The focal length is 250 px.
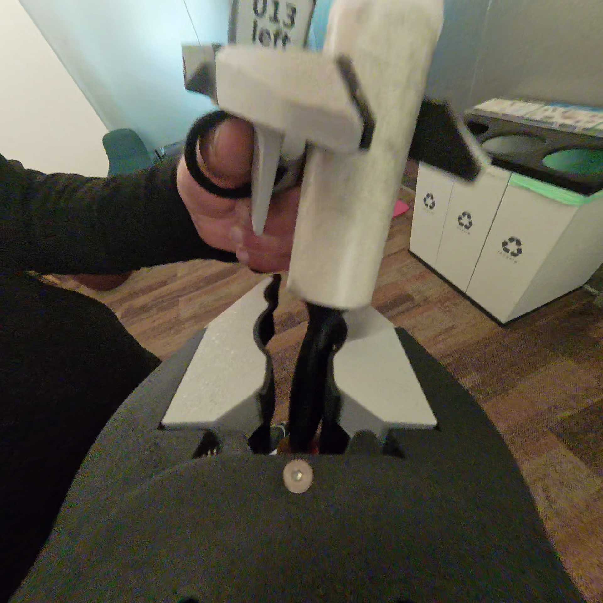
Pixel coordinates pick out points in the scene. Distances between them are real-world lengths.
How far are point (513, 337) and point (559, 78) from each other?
1.181 m

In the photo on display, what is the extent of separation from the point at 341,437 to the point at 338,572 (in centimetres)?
6.4

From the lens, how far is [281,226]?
14.7 centimetres

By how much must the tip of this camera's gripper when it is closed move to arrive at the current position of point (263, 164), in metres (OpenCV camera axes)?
(-0.013, -0.031, -0.068)

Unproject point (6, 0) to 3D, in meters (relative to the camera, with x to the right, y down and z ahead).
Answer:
(-2.223, -2.263, 1.904)

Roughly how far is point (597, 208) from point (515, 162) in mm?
303

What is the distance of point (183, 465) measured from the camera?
0.051 m

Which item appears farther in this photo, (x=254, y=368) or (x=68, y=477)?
(x=68, y=477)

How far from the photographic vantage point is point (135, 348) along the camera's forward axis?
338 millimetres

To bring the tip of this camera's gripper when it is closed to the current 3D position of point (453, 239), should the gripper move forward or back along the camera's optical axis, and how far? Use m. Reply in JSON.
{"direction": "forward", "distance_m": 1.219}

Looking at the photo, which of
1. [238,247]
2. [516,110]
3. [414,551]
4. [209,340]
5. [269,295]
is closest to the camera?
[414,551]

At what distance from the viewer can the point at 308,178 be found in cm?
7.6

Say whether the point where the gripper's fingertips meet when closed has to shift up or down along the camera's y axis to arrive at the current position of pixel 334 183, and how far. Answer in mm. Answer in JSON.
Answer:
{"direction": "up", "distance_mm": 18}

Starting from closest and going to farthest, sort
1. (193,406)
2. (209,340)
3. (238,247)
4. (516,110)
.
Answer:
(193,406), (209,340), (238,247), (516,110)

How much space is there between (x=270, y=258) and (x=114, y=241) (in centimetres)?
18.8

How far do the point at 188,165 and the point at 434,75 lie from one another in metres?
2.243

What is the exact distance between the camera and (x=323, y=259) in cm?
7.7

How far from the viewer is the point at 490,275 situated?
1.247 m

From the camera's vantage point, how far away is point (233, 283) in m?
2.033

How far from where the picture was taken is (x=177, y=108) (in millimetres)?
2706

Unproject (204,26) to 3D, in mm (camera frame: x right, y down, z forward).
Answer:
(-916, -2611, 2400)

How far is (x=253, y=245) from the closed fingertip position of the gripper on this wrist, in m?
0.040

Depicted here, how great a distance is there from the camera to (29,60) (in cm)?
211.8

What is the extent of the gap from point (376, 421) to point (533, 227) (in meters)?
1.293

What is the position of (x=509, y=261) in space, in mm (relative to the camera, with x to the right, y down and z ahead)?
(924, -176, 1122)

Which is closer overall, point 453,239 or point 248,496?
point 248,496

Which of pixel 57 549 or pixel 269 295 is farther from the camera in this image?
pixel 269 295
